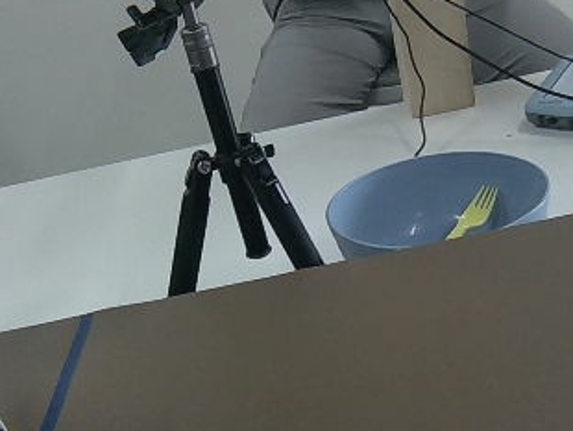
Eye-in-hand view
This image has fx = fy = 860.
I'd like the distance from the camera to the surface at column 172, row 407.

approximately 539 mm

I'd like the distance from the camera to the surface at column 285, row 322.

approximately 602 mm

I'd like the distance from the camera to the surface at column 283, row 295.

approximately 638 mm

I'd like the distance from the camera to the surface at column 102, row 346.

approximately 628 mm

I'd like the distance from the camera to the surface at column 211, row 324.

approximately 622 mm

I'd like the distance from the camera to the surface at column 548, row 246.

approximately 617 mm

